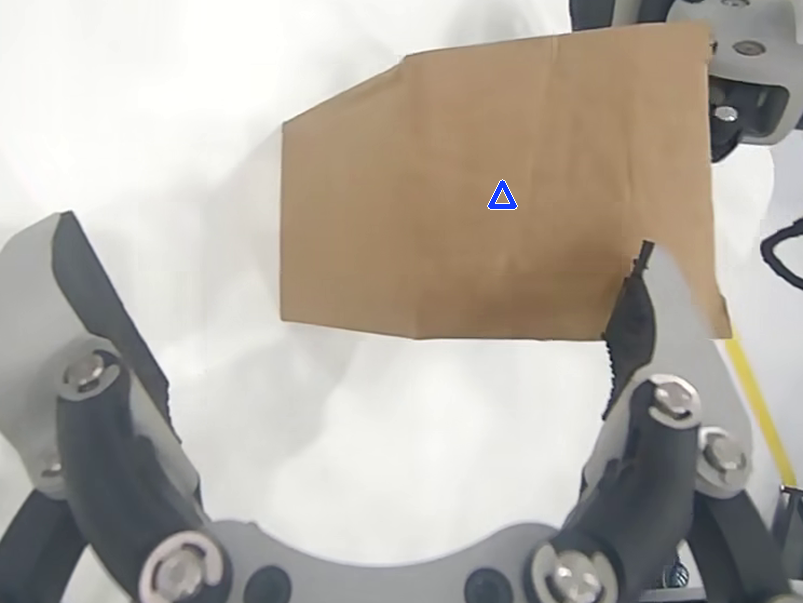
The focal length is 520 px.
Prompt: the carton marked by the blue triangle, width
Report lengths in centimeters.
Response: 7.4 cm

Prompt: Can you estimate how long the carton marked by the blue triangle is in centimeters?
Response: 13.5 cm

